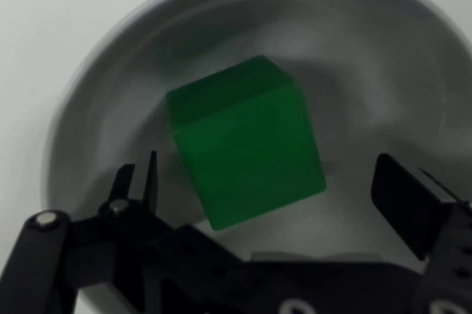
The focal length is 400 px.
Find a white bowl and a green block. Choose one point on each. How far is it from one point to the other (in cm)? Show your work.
White bowl: pixel (463, 91), depth ≈ 14.4 cm
Green block: pixel (248, 155), depth ≈ 15.7 cm
Gap across the image ≈ 8.0 cm
Depth gap = 15.7 - 14.4 = 1.3 cm
Distance = √(gap across the image² + depth gap²) = √(8.0² + 1.3²) = 8.1 cm
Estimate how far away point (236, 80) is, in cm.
17.3
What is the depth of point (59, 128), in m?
0.126
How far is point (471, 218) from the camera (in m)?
0.111
